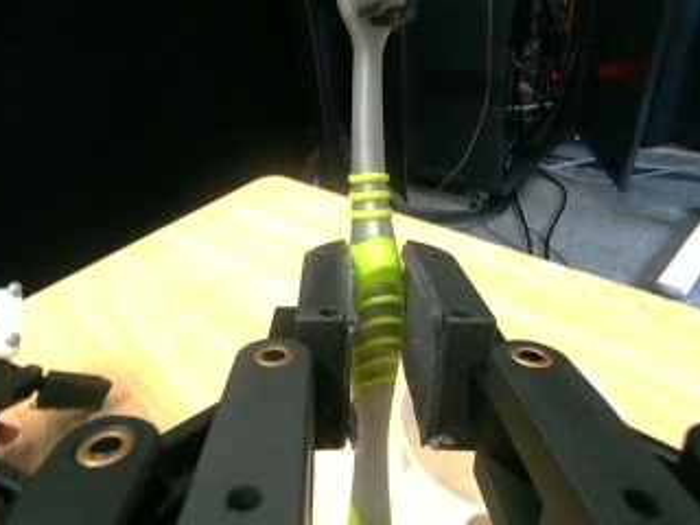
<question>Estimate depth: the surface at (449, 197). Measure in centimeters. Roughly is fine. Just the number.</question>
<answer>180</answer>
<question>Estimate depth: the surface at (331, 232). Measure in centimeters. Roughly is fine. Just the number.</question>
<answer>48</answer>
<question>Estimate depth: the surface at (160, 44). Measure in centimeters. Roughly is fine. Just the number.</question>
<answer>99</answer>
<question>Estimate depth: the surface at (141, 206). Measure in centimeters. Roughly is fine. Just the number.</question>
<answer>104</answer>
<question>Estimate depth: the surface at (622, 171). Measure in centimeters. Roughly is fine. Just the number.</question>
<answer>151</answer>
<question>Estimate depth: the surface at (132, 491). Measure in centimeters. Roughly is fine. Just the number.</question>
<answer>5</answer>
